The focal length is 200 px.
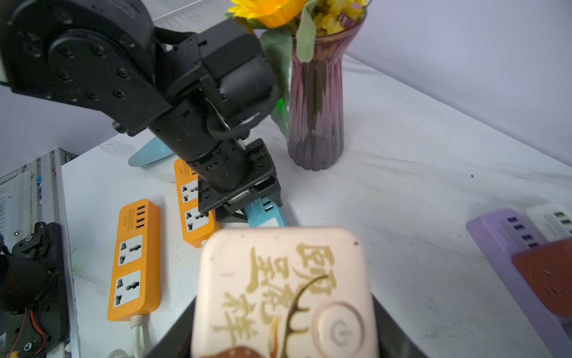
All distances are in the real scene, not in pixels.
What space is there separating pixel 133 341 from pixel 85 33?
31.3cm

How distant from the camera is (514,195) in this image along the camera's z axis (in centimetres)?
30.4

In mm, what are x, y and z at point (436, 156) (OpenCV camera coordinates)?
(271, -33, 353)

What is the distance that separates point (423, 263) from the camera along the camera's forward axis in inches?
10.68

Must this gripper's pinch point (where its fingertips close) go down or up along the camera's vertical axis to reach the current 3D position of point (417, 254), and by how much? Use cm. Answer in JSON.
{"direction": "down", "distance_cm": 5.0}

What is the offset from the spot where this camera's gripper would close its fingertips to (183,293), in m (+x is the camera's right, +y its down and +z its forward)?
(-0.141, 0.105, 0.191)

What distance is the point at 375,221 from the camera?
0.307 meters

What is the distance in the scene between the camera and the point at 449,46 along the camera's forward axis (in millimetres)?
379

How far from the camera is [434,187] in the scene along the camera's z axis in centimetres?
32.5

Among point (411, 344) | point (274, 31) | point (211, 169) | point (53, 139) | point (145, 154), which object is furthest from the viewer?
point (53, 139)

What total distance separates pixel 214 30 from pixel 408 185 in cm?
33.6

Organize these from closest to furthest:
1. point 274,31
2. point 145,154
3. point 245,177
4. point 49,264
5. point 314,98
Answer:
point 274,31 → point 245,177 → point 314,98 → point 49,264 → point 145,154

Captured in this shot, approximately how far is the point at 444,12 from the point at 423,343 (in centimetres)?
49.1

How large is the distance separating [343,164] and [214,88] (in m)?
0.269

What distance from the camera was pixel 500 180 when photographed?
318 mm

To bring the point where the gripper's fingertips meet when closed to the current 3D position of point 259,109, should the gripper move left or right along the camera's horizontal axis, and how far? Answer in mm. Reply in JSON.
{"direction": "left", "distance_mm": 22}

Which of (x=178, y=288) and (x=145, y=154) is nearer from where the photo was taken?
(x=178, y=288)

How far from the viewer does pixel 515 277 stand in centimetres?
23.5

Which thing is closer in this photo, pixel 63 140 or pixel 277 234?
pixel 277 234

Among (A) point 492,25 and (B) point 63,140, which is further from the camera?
(B) point 63,140

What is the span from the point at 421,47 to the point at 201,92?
0.468 meters

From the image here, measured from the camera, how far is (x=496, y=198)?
30.5 cm

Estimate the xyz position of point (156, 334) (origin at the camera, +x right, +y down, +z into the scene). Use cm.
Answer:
(-16.6, 19.4, 26.4)

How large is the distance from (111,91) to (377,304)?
17.9 cm

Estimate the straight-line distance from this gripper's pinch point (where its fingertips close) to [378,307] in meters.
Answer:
0.041

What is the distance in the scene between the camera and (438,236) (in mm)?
287

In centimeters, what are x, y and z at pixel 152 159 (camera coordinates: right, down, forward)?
(-26.9, -3.3, 41.6)
